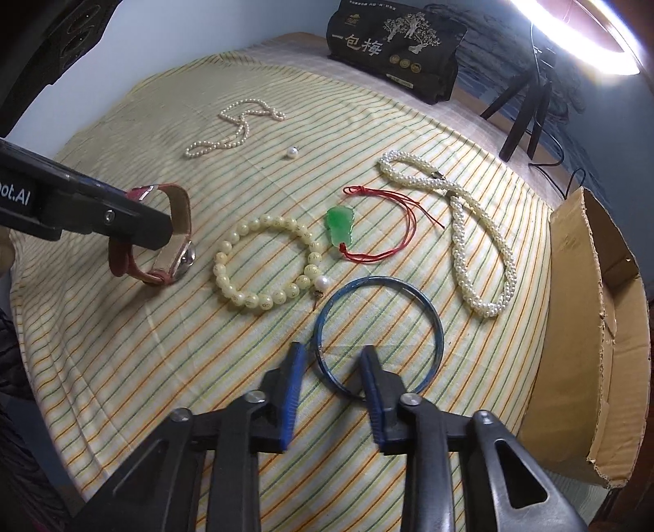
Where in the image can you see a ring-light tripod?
(527,115)

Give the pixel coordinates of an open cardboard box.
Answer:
(593, 327)

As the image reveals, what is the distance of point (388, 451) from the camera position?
0.064 m

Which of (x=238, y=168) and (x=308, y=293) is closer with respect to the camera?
(x=308, y=293)

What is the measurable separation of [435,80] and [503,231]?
0.246 m

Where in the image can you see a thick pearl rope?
(470, 233)

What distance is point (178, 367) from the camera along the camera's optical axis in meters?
0.110

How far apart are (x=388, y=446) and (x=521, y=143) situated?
490mm

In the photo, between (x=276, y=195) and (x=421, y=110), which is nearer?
(x=276, y=195)

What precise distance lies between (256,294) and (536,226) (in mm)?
264

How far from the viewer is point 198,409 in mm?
103

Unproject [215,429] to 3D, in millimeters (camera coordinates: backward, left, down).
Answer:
(-64, 36, 46)

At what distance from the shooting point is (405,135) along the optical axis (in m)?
0.211

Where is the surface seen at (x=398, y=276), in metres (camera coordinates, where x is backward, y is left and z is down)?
(-0.144, -0.041, -0.005)

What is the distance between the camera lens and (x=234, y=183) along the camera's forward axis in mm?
162

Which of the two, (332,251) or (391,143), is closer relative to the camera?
(332,251)

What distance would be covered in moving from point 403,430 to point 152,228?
0.130 meters

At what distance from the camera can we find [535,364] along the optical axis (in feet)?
0.421

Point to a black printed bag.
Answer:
(397, 49)

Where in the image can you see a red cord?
(363, 258)

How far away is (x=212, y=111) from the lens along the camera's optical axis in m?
0.203

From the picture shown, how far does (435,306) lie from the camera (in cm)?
13.9

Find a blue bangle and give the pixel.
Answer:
(380,332)
